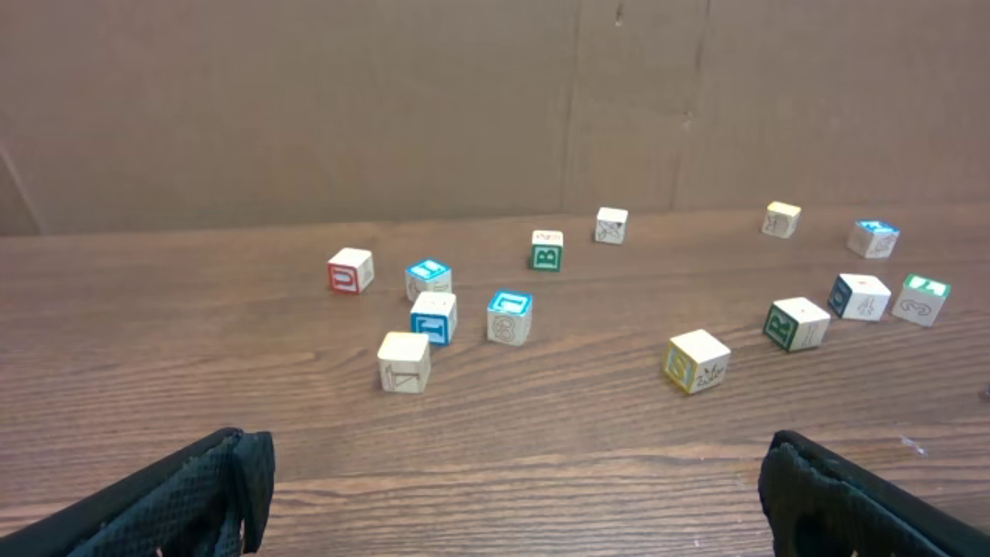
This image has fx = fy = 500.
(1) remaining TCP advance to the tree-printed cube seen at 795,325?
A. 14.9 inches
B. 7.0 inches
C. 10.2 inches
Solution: C. 10.2 inches
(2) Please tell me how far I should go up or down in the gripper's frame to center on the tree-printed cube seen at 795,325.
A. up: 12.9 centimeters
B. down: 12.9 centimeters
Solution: B. down: 12.9 centimeters
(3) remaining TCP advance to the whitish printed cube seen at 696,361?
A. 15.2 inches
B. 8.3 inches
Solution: B. 8.3 inches
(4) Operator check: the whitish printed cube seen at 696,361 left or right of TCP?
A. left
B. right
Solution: B. right
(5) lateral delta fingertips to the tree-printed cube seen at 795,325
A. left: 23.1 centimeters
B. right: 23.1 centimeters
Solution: B. right: 23.1 centimeters
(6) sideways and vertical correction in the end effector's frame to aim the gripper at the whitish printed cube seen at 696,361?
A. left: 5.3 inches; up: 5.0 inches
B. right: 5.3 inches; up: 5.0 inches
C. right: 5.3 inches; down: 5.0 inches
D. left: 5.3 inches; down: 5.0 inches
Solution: C. right: 5.3 inches; down: 5.0 inches
